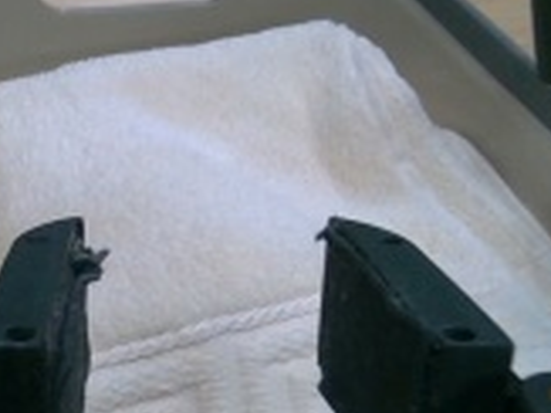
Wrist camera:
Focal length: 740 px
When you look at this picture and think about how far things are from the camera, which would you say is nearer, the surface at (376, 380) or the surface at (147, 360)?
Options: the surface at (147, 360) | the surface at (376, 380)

the surface at (376, 380)

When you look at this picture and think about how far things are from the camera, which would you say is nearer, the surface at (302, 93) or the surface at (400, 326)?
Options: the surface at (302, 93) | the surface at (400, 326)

the surface at (400, 326)

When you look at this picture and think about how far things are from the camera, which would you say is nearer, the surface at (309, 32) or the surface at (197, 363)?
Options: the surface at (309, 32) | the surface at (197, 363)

the surface at (197, 363)

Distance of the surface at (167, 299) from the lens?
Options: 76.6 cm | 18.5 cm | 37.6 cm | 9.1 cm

18.5 cm

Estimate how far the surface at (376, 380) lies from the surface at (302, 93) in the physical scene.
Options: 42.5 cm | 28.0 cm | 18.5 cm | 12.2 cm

18.5 cm

